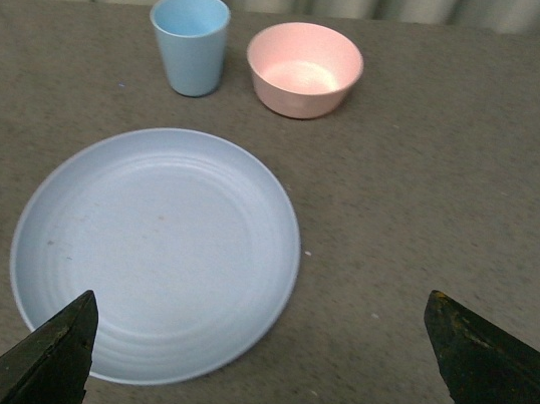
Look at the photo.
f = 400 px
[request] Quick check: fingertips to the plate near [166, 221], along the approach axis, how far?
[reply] 8.6 in.
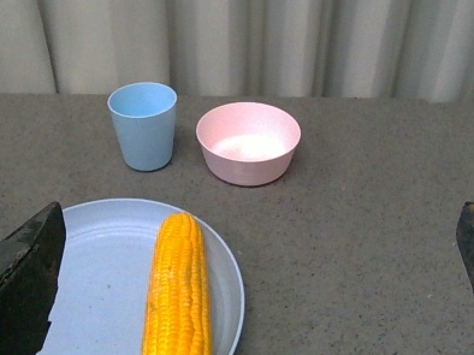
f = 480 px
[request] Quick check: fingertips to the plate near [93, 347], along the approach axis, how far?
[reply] 5.8 in.
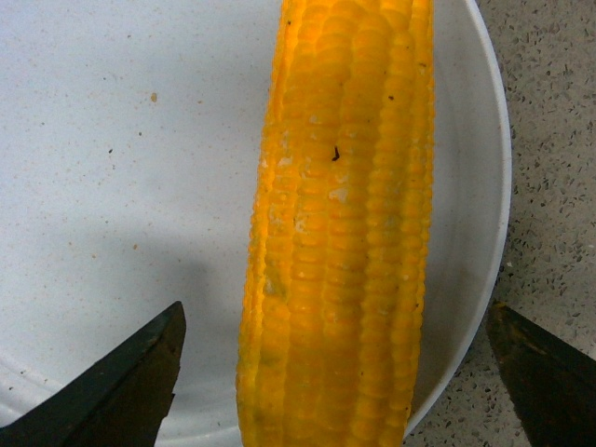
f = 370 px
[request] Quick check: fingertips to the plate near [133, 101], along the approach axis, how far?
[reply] 2.2 in.
